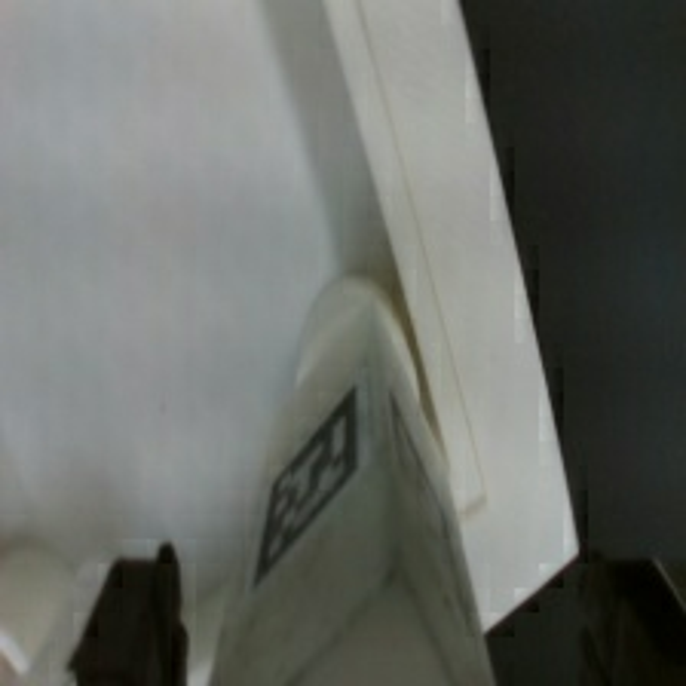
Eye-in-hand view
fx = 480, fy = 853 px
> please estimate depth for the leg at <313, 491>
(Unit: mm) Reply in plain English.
Looks like 79 millimeters.
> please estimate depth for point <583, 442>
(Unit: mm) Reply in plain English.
Looks like 160 millimeters.
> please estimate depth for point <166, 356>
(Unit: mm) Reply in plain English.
Looks like 151 millimeters.
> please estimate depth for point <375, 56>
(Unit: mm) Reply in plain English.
Looks like 114 millimeters.
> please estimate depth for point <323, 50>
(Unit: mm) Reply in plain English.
Looks like 139 millimeters.
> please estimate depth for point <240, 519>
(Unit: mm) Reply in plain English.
Looks like 159 millimeters.
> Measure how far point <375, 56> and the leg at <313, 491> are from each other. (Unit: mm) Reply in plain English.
Roughly 64 millimeters.
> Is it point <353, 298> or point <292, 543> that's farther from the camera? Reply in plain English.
point <353, 298>
